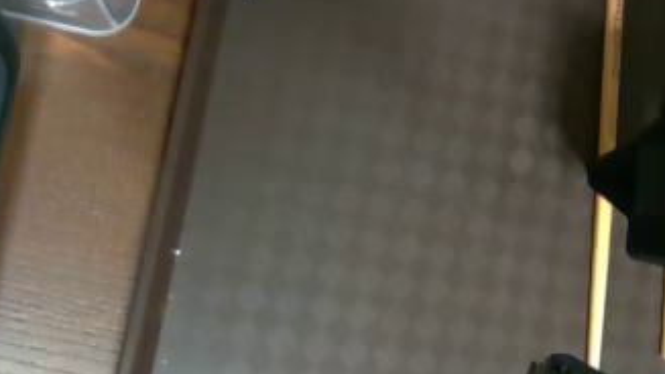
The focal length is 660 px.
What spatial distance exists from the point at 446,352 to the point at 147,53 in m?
0.202

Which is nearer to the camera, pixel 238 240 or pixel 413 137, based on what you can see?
pixel 238 240

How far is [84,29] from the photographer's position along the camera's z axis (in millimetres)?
280

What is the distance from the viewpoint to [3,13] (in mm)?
268

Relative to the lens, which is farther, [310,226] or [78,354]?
[310,226]

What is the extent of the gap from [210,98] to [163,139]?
0.028 meters

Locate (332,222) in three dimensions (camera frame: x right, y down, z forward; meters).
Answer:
(-0.001, 0.017, 0.317)

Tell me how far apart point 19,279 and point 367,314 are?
160 millimetres

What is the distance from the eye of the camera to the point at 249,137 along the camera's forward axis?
30.4 centimetres

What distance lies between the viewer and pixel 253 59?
1.001ft

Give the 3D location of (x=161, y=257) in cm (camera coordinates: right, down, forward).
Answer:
(-7.7, 3.1, 29.0)

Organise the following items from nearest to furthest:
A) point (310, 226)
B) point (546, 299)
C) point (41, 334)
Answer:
point (41, 334) → point (310, 226) → point (546, 299)

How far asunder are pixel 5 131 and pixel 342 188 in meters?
0.155

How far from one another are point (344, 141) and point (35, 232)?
0.147 m

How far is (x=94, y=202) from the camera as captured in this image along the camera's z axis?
0.926 ft

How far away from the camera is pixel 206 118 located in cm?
29.8

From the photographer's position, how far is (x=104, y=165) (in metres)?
0.284

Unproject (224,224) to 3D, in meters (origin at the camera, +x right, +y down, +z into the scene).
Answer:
(-0.050, 0.017, 0.300)

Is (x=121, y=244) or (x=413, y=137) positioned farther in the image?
(x=413, y=137)

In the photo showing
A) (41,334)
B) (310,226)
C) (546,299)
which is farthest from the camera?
(546,299)

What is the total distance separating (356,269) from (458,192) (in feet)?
0.213

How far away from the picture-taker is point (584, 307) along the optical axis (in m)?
0.360

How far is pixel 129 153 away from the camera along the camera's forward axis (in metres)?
0.287
